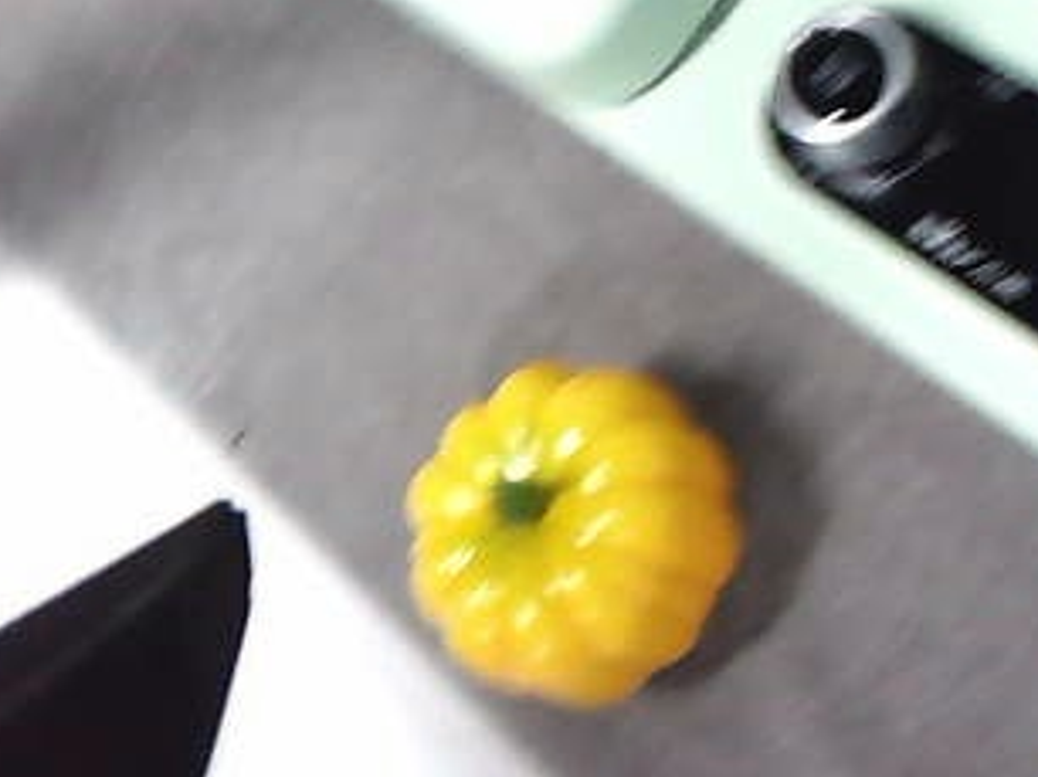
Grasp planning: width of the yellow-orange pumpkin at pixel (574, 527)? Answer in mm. 81 millimetres
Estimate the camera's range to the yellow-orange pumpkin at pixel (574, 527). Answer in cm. 35.7 centimetres
